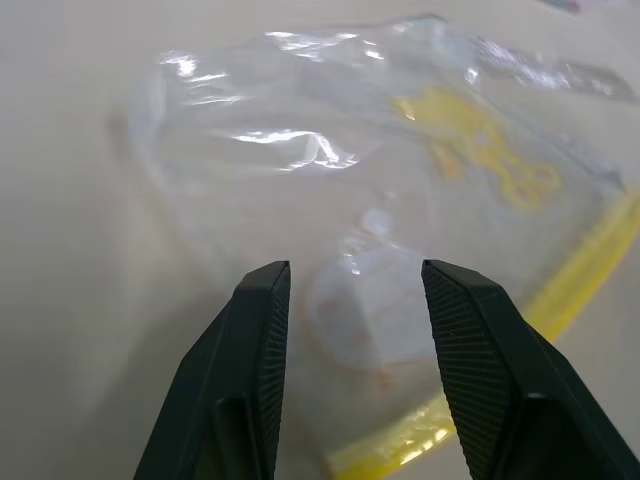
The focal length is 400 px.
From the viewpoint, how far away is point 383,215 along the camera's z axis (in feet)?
0.485

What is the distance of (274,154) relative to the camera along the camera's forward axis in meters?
0.143

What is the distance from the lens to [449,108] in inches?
7.81

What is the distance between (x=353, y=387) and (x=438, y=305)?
1.39 inches

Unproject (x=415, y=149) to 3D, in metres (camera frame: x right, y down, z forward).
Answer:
(0.041, -0.040, 0.171)

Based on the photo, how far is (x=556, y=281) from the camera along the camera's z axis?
16.3 centimetres

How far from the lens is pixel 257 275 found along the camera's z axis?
0.087 m

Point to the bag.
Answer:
(381,190)

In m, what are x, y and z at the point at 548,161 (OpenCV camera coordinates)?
(0.117, -0.042, 0.201)

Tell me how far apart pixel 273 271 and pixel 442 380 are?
0.047 metres

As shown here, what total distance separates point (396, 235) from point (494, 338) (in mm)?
82

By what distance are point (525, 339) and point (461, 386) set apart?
0.062ft

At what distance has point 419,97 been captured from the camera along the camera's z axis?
194mm

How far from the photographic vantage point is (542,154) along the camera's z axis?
0.202 meters

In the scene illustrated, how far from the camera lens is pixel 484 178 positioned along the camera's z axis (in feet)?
0.590

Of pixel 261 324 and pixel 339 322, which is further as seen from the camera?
pixel 339 322

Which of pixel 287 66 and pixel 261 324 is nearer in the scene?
pixel 261 324
